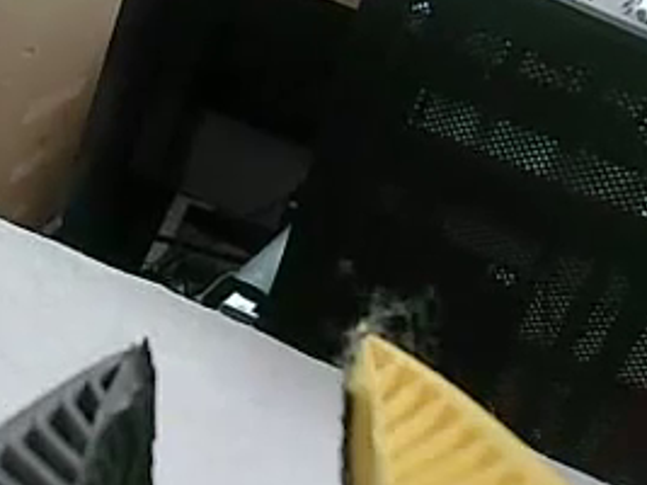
Input: Compare the spot at (x=187, y=406) with the spot at (x=403, y=134): which one is closer to the camera?
Output: The spot at (x=187, y=406)
Input: Compare the spot at (x=1, y=386) with the spot at (x=233, y=381): which one is closer to the camera?
Output: The spot at (x=1, y=386)
Input: Compare the spot at (x=488, y=98) with the spot at (x=226, y=362): which one is closer to the camera?
Output: The spot at (x=226, y=362)
Input: What's the z-distance of the spot at (x=437, y=27) from the camera? (in cm) Say it as you would aloud.
Output: Sixty-two centimetres
Input: How far does the spot at (x=403, y=134) sit from the spot at (x=1, y=386)? (in cm) Say it as you would aloud.
Output: Thirty-two centimetres
Input: Give me the direct distance from the spot at (x=187, y=406) to the spot at (x=488, y=98). (in cm) Say it as you would aloud.
Output: Twenty-nine centimetres
